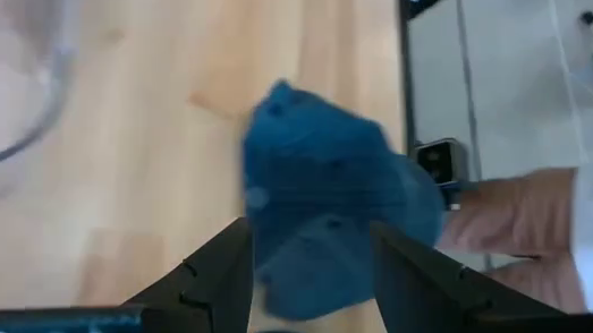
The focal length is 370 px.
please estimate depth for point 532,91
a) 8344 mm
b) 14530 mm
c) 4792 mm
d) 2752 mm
d
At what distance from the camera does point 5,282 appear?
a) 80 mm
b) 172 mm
b
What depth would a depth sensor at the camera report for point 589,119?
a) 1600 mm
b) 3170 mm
b
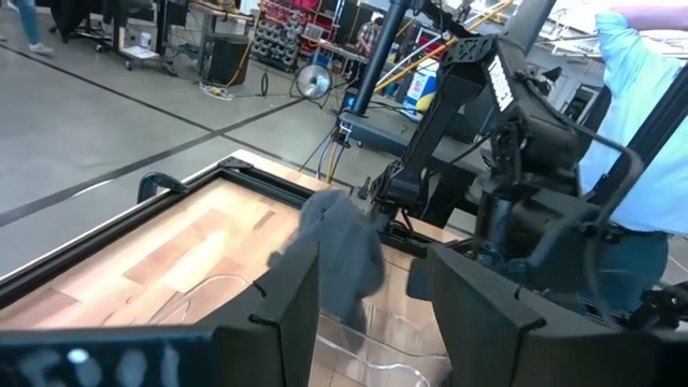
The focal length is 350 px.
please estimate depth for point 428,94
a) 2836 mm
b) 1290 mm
b
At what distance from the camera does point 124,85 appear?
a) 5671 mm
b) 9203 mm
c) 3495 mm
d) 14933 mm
c
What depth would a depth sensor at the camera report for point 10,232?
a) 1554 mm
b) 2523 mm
a
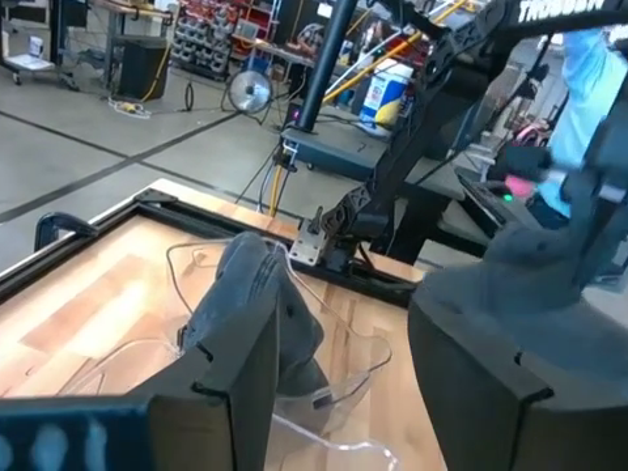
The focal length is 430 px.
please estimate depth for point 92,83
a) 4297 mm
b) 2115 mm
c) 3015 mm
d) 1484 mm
a
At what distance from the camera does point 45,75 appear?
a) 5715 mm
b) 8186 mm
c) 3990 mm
c
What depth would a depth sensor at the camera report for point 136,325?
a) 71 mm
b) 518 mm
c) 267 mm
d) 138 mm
b
